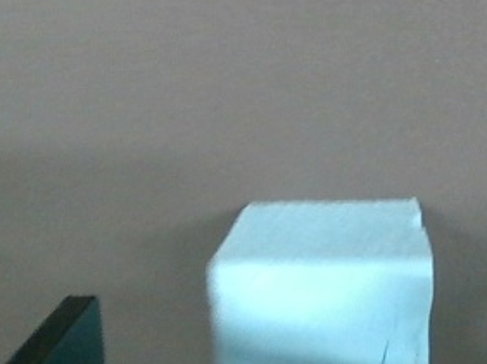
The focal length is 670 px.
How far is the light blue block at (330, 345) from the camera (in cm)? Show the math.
Actual size ≈ 5.7 cm
Edges: (216, 348), (426, 344)
Apparent size = √((426 − 216)² + (348 − 344)²) = 210 px
Distance from the camera = focal length × actual size ÷ apparent size = 670 × 5.7 ÷ 210 = 18.2 cm
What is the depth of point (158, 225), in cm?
23.9
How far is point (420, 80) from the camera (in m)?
0.23
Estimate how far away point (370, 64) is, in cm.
23.2
